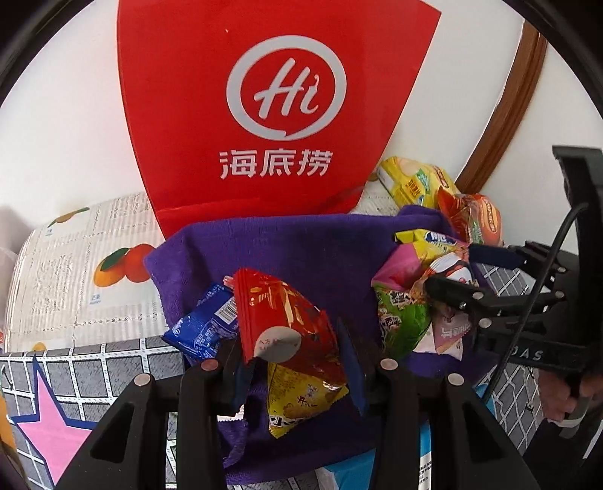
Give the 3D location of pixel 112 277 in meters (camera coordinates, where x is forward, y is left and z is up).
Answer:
(0.183, 0.190, -0.016)

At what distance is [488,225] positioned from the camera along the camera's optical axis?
28.9 cm

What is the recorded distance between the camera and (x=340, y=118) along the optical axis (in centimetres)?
15.4

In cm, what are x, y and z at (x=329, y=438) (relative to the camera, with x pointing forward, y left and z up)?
(13.9, -2.5, -13.5)

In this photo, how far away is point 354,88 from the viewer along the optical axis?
132 millimetres

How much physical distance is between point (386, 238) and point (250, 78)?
21.2 cm

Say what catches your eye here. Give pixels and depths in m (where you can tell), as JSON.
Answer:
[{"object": "purple cloth", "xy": [294, 245], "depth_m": 0.224}, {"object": "red paper bag", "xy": [275, 106], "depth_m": 0.133}, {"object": "blue packet", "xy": [205, 324], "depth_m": 0.133}, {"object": "fruit-print mat", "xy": [83, 271]}]

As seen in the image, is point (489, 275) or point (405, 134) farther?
point (405, 134)

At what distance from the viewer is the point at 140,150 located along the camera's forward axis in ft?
0.408

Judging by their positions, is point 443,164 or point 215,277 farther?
point 443,164

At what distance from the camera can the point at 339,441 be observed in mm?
135

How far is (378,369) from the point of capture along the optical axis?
7.2 cm

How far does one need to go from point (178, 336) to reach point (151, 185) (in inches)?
4.74

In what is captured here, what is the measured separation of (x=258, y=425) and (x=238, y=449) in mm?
33

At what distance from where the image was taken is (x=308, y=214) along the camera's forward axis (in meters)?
0.245

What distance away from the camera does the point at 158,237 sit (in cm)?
22.2

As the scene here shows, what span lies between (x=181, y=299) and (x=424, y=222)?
28.4cm

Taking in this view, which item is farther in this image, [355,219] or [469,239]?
[469,239]
